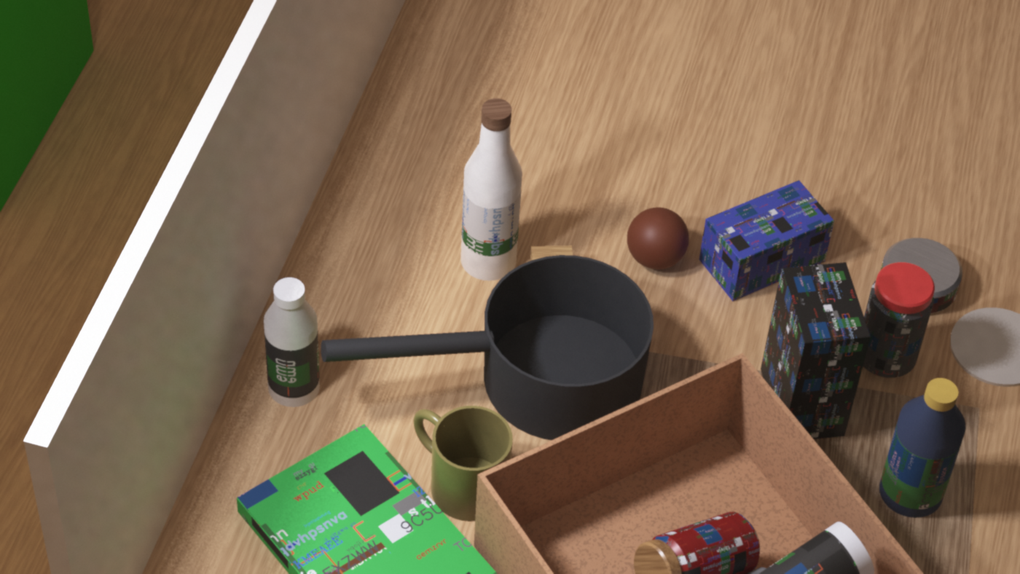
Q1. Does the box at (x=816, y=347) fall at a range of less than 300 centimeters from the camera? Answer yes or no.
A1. Yes.

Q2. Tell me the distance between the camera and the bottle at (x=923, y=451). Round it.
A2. 217 centimeters.

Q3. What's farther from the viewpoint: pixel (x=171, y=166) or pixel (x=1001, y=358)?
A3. Pixel (x=1001, y=358).

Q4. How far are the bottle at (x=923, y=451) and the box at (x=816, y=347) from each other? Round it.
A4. 14 centimeters.

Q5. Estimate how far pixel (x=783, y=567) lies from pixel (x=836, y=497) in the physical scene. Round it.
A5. 13 centimeters.

